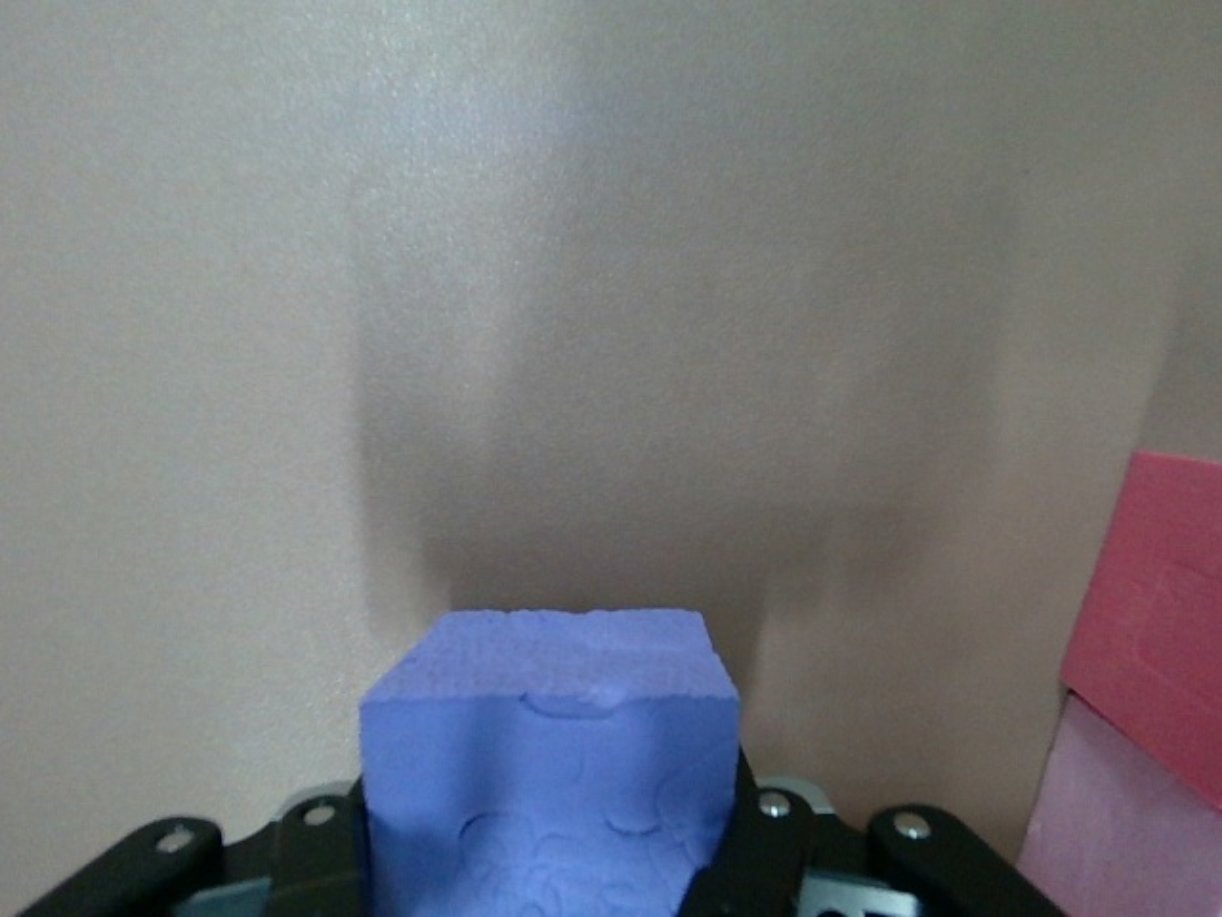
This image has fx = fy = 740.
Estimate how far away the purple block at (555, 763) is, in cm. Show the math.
Real size ≈ 5.4 cm
Opposite edges: (363, 763), (736, 763)
Size in pixels = 736 - 363 = 373 px
Distance = focal length · real size / size in pixels = 740 · 5.4 / 373 = 10.7 cm
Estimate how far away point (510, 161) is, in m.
0.158
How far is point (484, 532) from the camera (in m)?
0.168
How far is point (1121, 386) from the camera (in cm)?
17.2
